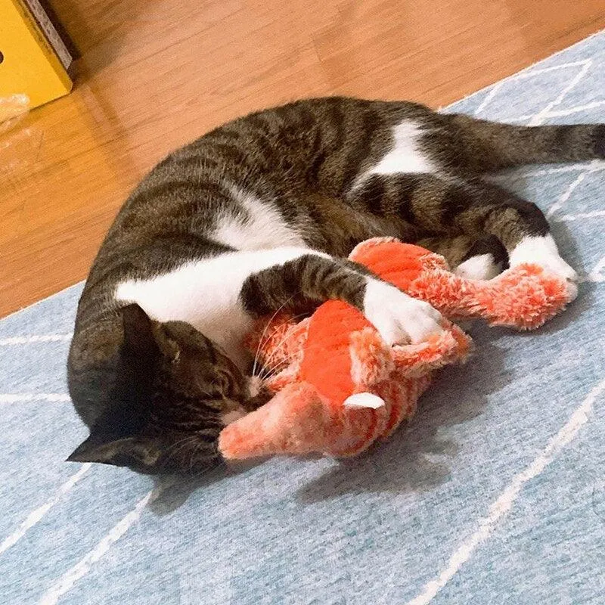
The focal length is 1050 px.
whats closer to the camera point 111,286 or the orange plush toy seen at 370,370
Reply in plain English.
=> Going with the orange plush toy seen at 370,370.
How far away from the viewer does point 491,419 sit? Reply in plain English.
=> 813 millimetres or so.
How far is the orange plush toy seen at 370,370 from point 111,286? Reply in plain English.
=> It comes to 287 millimetres.
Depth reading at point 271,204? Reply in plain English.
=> About 1039 millimetres.
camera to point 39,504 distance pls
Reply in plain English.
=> It's about 942 millimetres away.
